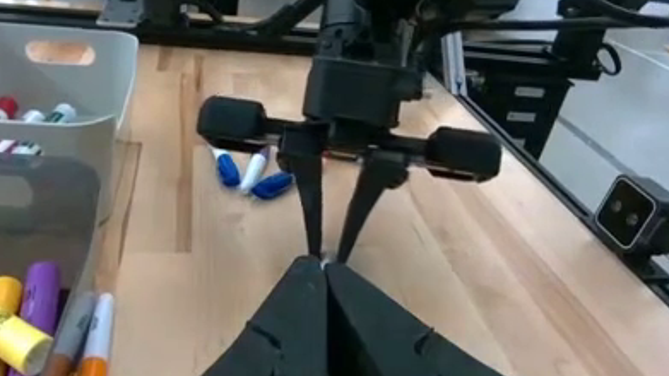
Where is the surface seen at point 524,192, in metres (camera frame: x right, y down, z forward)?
(0.183, 0.004, 0.561)

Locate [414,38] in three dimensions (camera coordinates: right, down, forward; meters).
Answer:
(0.048, -0.090, 0.341)

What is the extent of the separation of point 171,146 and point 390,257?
0.235 m

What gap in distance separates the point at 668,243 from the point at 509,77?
53.1 cm

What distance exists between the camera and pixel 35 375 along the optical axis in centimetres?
23.5

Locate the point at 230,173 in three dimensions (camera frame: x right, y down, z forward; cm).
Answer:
(-9.1, -1.3, 47.2)

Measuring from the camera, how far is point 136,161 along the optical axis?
0.479 m

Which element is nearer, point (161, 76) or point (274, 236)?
point (274, 236)

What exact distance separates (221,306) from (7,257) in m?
0.131

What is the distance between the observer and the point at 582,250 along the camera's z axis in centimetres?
48.2

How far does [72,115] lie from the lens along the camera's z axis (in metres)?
0.503

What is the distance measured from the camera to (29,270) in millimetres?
297

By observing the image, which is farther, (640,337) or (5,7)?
(5,7)

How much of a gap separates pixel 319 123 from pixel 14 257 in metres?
0.200

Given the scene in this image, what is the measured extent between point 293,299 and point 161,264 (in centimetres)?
30.3

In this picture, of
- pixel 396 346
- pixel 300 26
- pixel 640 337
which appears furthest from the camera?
pixel 300 26

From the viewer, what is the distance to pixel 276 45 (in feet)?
2.698

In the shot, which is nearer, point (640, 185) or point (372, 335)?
point (372, 335)

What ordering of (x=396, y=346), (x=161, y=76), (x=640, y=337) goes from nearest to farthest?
(x=396, y=346) < (x=640, y=337) < (x=161, y=76)

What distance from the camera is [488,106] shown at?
0.980 meters

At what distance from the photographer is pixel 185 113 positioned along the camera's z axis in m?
0.581

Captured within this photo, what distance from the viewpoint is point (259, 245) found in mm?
405

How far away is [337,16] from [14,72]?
0.351m
